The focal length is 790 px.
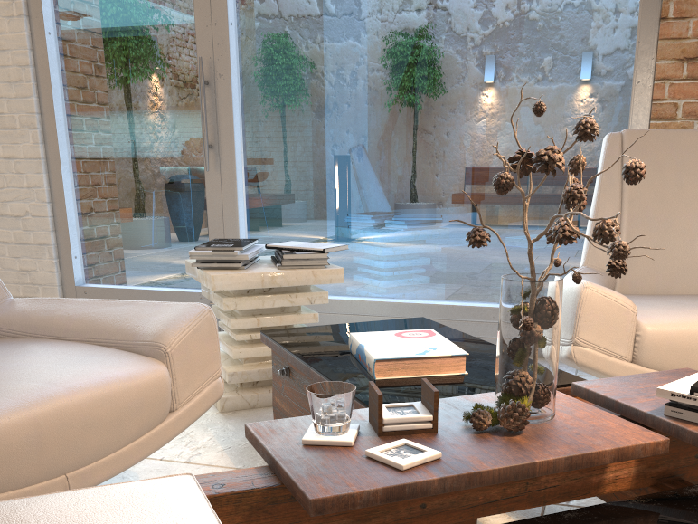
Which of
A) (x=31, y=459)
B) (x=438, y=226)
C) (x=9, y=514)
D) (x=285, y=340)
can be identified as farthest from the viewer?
(x=438, y=226)

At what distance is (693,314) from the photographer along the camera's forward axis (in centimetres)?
235

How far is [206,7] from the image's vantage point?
3989 millimetres

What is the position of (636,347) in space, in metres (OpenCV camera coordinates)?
(0.86, 0.25, 2.32)

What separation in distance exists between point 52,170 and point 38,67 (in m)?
0.50

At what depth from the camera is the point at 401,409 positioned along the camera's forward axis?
1.49 meters

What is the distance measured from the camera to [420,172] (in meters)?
3.81

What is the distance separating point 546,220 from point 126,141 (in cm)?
217

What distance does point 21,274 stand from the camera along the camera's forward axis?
450 cm

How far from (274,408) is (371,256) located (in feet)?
4.78

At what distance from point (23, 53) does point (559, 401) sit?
3.62 meters

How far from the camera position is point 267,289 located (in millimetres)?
2971

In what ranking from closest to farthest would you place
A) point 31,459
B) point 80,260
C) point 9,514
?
point 9,514 → point 31,459 → point 80,260

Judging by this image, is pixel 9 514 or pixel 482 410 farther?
pixel 482 410

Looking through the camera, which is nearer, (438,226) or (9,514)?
(9,514)

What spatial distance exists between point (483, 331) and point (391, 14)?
146 cm

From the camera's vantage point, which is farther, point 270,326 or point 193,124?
point 193,124

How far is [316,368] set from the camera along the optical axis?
6.90ft

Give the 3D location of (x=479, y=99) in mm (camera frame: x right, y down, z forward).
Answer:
(583, -706, 3689)

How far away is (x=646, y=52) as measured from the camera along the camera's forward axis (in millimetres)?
3391

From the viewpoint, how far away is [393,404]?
1508 millimetres

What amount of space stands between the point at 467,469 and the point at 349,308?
8.80 feet

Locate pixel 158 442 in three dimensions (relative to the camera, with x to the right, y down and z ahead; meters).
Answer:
(-0.45, 0.42, 1.84)
